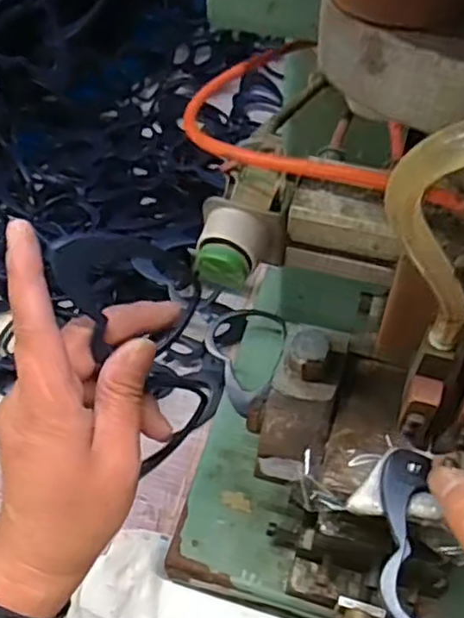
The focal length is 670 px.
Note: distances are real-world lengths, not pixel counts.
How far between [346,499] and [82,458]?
0.370 feet

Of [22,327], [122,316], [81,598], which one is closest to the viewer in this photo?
[22,327]

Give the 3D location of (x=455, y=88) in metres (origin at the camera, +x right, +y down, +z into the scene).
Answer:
(0.050, -0.049, 0.155)

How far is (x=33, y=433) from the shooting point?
0.261 meters

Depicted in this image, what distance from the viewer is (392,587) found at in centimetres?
26.2

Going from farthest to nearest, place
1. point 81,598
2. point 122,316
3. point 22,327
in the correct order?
point 81,598
point 122,316
point 22,327

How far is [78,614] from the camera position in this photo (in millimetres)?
432

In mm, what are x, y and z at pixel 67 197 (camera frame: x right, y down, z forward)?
(-132, -88, 545)

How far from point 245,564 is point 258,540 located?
0.057 feet

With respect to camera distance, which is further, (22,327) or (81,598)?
(81,598)

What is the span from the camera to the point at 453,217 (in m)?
0.195

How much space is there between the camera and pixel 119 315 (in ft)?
0.960

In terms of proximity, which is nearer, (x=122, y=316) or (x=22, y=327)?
(x=22, y=327)

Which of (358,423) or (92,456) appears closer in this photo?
(92,456)

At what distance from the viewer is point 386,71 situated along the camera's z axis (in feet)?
0.533

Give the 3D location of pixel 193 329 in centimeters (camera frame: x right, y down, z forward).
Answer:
(-2.8, 1.6, 48.4)

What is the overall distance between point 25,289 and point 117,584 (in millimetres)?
245

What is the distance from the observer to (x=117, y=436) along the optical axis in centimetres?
28.1

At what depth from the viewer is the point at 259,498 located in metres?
0.428

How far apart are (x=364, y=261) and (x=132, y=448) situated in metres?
0.127

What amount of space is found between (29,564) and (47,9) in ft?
1.367

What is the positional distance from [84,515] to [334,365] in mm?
130

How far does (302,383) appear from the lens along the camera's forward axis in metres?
0.311
